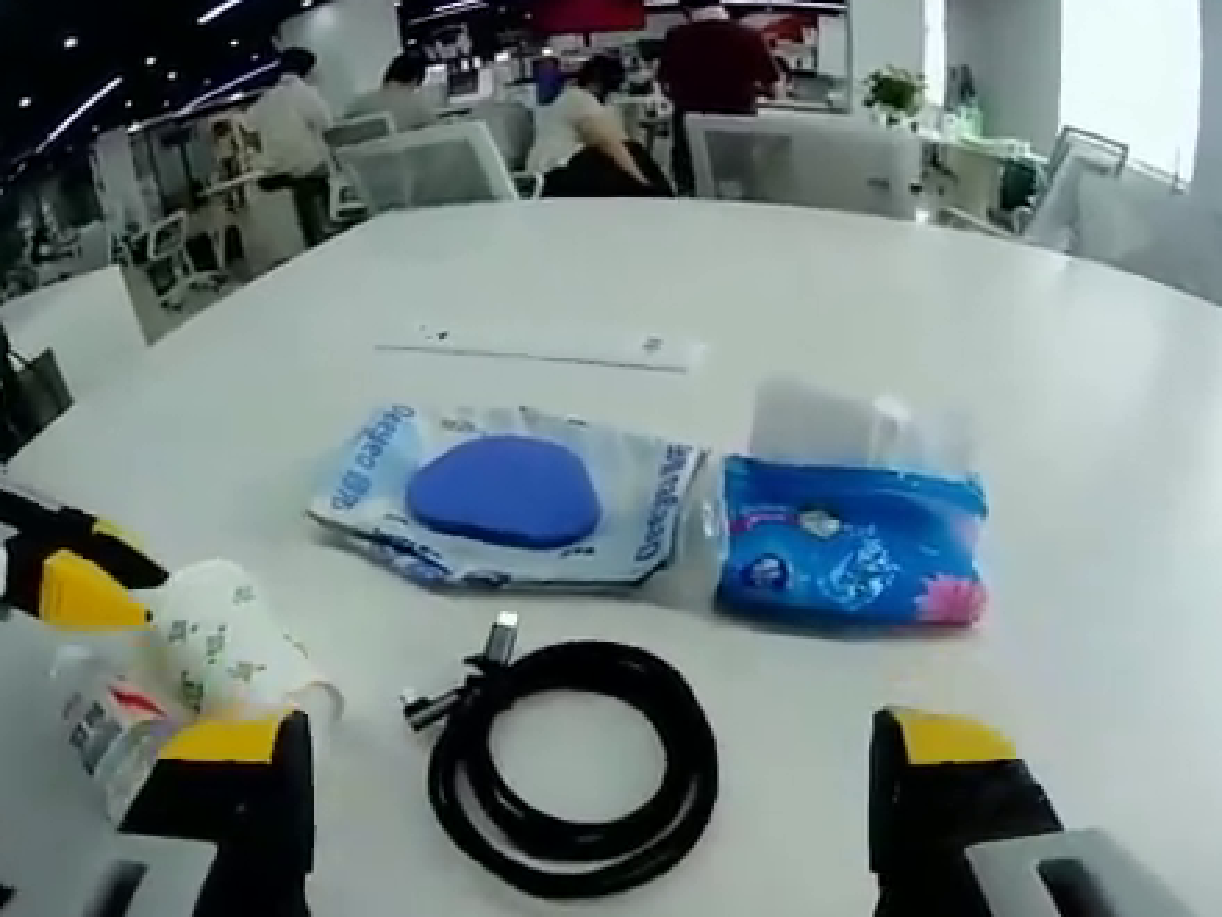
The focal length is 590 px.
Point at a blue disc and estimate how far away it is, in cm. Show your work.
Location: (512, 490)
Edges: (406, 493), (595, 493)
Span in pixels = 595 − 406 = 189 px
True span ≈ 11.0 cm
Depth = focal length × true span ÷ span in pixels = 590 × 11.0 ÷ 189 = 34.3 cm
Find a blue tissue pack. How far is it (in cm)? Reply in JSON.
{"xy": [826, 543], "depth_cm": 25.8}
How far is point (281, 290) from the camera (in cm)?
78.3
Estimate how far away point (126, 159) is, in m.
3.539
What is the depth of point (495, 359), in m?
0.502
